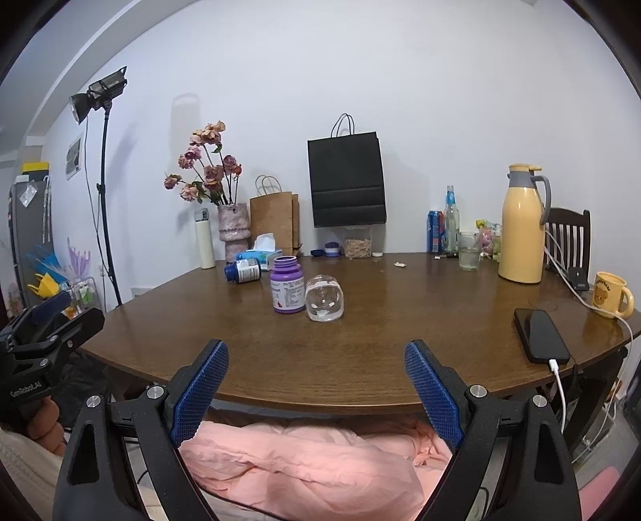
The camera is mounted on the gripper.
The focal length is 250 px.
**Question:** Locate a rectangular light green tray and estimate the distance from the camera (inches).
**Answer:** not visible

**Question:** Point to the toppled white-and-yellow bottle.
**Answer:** not in the image

**Question:** Point to a purple bottle, then give the depth in inches.
**Answer:** (287, 290), 17.3 in

